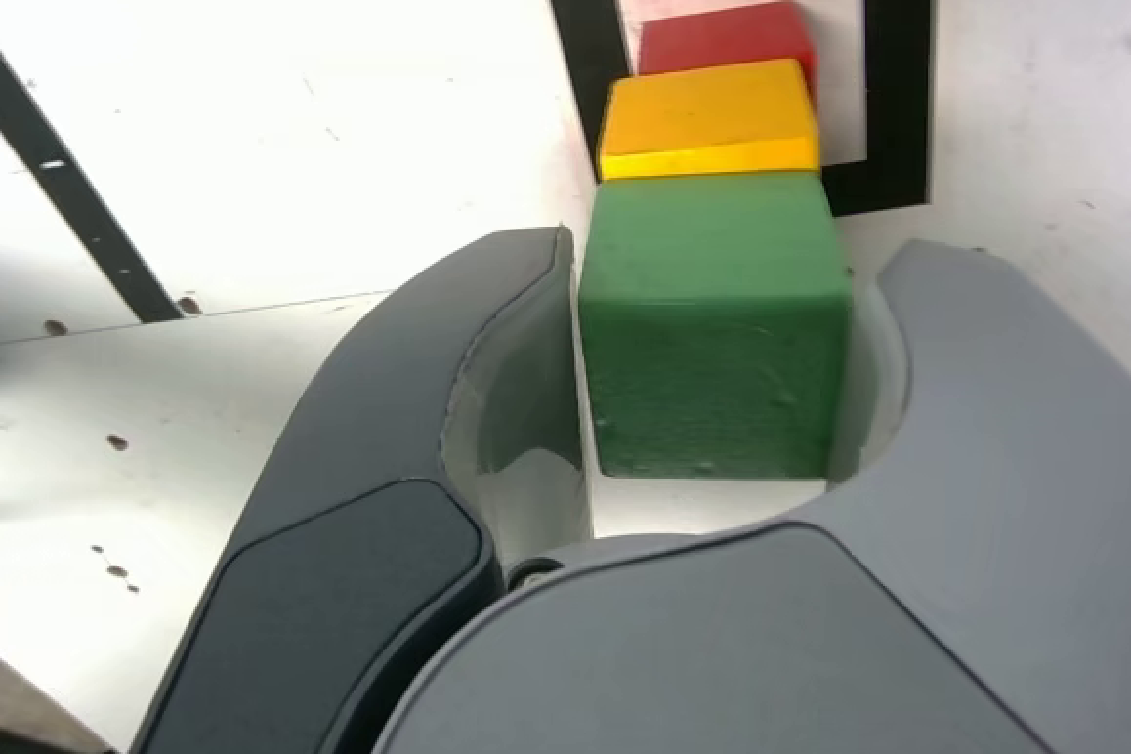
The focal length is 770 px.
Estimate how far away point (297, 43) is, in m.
0.220
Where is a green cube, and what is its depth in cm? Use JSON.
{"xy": [713, 325], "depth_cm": 10.8}
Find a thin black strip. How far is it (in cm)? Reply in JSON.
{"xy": [43, 161], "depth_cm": 25.5}
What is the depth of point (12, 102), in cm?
24.3
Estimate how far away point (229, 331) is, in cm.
29.4
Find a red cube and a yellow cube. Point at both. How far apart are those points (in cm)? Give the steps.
Red cube: at (727, 38), depth ≈ 18.5 cm
Yellow cube: at (710, 120), depth ≈ 14.7 cm
Difference in the image plane ≈ 3.1 cm
Depth difference = 18.5 - 14.7 = 3.8 cm
Distance = √(difference in the image plane² + depth difference²) = √(3.1² + 3.8²) = 4.9 cm
